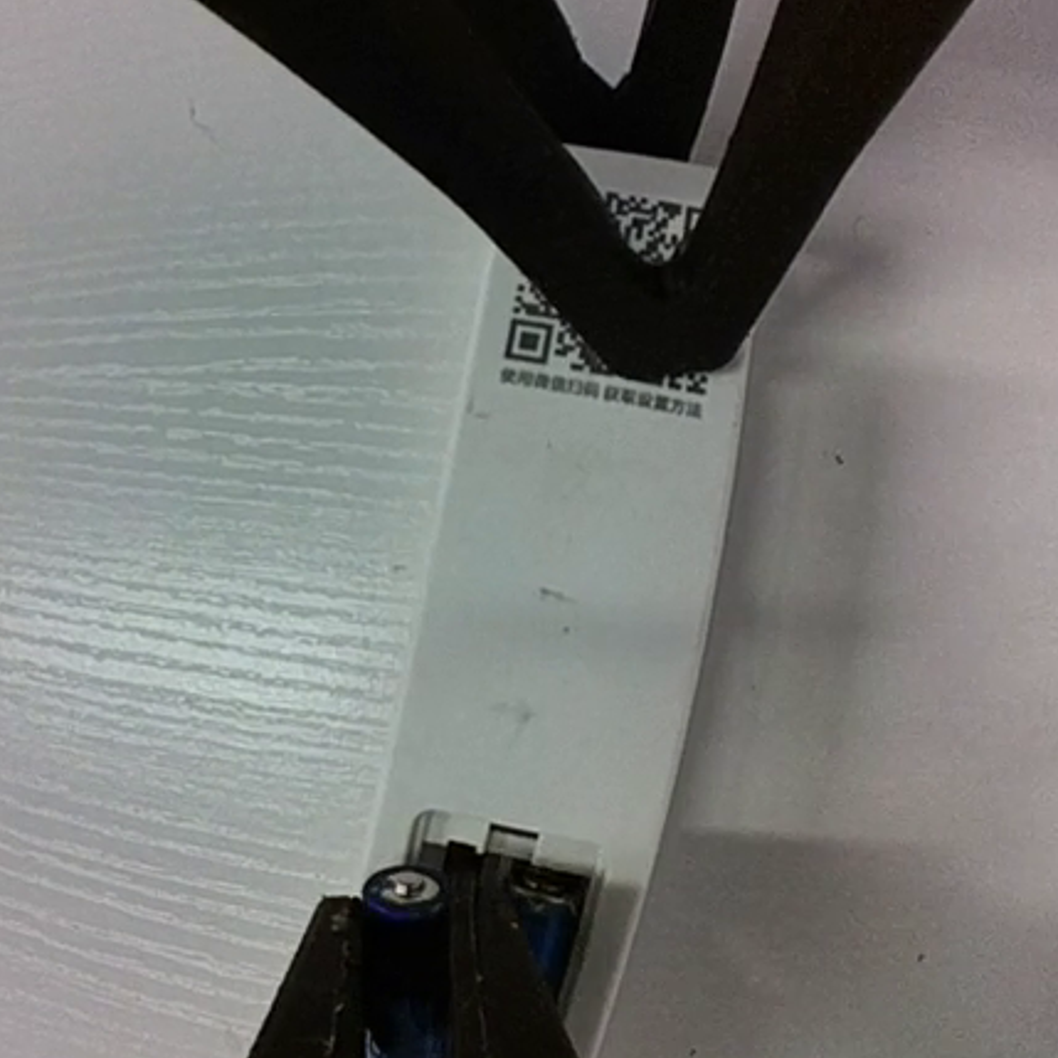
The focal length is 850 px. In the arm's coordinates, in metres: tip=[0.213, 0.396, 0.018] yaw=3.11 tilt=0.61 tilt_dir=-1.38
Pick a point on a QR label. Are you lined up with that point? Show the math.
QR label: pixel (541, 339)
Where the gripper would land if lowered straight down: (406, 932)
Gap right in the picture ≈ 0.018 m
Gap up in the picture ≈ 0.072 m
Picture right, in the arm's axes = (cos(yaw), sin(yaw)) = (cos(3.11), sin(3.11)) = (-1.000, 0.032)
Picture up, in the arm's axes = (-sin(yaw), cos(yaw)) = (-0.032, -1.000)
Move = gap right × picture right + gap up × picture up = 0.018 × (-1.000, 0.032) + 0.072 × (-0.032, -1.000) = (-0.020, -0.071) m
Target = tip + move = (0.213, 0.396) + (-0.020, -0.071) = (0.193, 0.325) m
Length of the move = √((-0.020)² + (-0.071)²) = 0.074 m
Lined up (within 0.02 m)? 0.074 ≥ 0.02, so no
